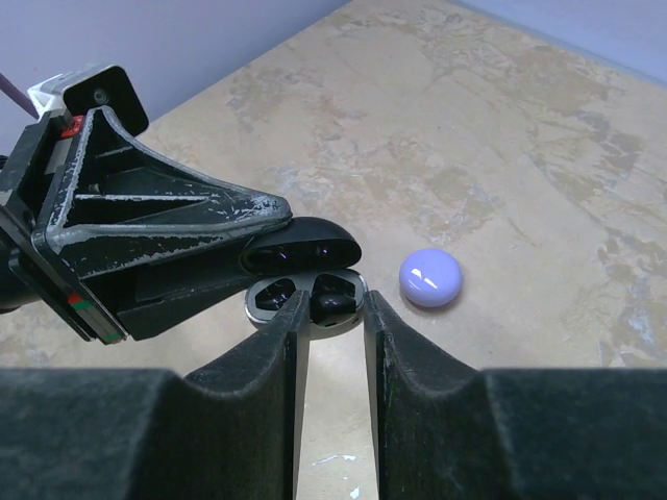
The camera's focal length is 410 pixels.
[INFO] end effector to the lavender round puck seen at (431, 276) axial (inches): 4
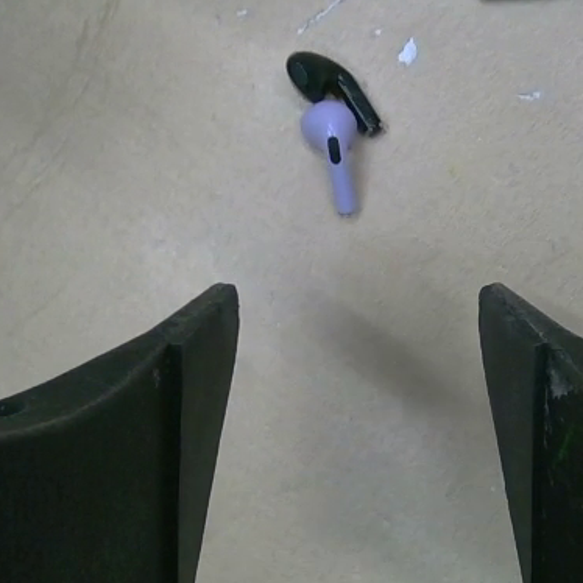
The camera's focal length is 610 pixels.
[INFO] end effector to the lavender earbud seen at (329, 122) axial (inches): 2
